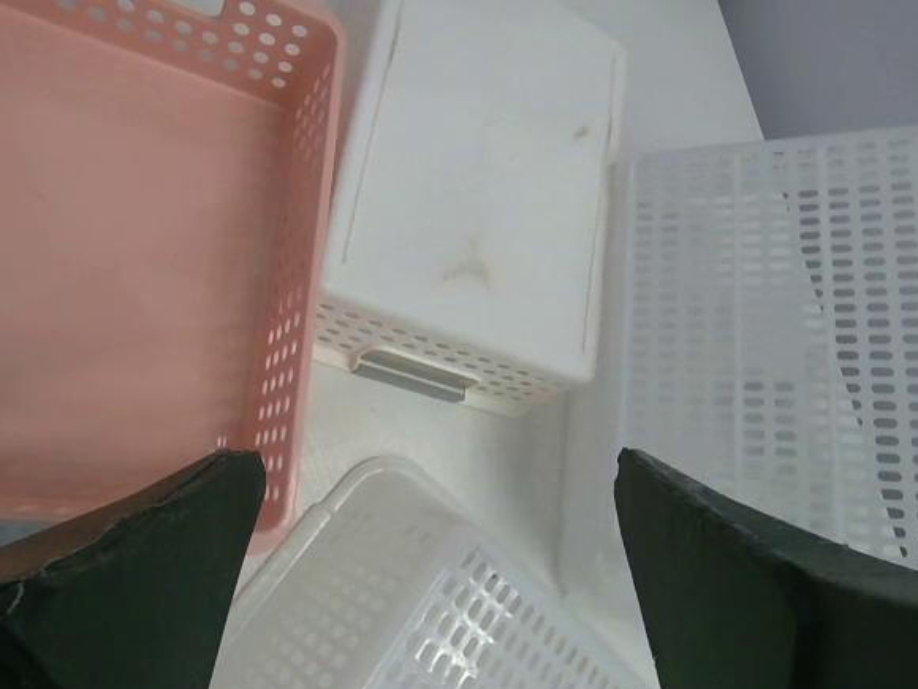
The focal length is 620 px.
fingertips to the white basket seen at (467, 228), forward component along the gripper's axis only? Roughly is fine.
22 cm
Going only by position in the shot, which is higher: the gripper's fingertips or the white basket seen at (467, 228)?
the white basket seen at (467, 228)
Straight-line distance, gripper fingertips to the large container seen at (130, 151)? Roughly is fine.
31 cm
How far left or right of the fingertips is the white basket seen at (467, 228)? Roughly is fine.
right by 2 cm
